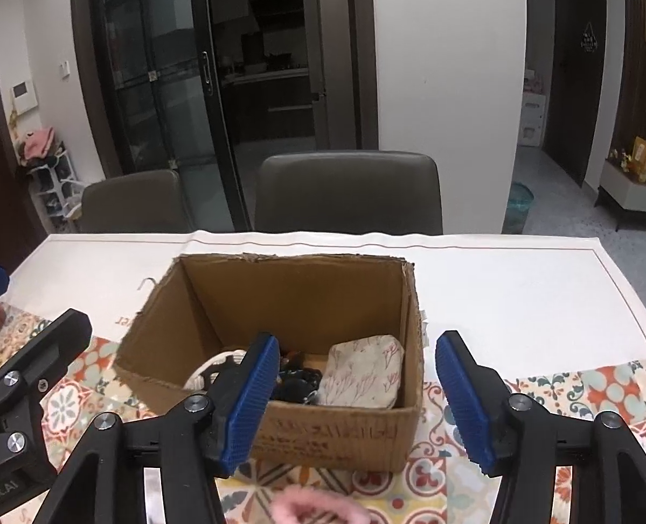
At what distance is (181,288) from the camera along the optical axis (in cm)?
32.4

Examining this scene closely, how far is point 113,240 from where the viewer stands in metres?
0.695

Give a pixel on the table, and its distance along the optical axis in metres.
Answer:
(514,278), 0.449 metres

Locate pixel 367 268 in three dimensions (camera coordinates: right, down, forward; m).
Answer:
(0.039, 0.006, 0.292)

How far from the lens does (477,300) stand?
42.7 centimetres

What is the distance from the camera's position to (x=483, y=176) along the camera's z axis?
1269 mm

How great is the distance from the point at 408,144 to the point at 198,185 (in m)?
1.144

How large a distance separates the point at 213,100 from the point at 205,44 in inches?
10.95

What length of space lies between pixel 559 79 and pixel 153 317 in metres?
3.562

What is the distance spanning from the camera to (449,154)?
1249 mm

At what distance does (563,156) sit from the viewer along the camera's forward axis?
2371 millimetres

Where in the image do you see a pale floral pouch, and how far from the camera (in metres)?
(363, 373), 0.301 metres

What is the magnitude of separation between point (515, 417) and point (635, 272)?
6.997 feet

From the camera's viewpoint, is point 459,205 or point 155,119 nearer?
point 459,205

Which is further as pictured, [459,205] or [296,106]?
[296,106]

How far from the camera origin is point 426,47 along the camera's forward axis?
99.8cm

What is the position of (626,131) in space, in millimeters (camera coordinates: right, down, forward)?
(2114, -923, 1463)

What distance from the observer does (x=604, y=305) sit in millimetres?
369

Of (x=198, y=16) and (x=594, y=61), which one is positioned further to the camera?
(x=594, y=61)
